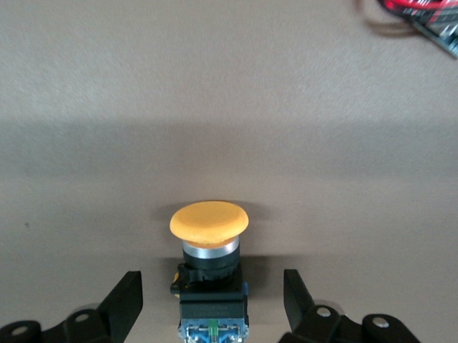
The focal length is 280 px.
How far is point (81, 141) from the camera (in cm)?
14.9
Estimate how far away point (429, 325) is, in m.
0.17
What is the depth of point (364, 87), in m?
0.14
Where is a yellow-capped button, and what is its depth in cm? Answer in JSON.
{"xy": [205, 223], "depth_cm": 13.7}
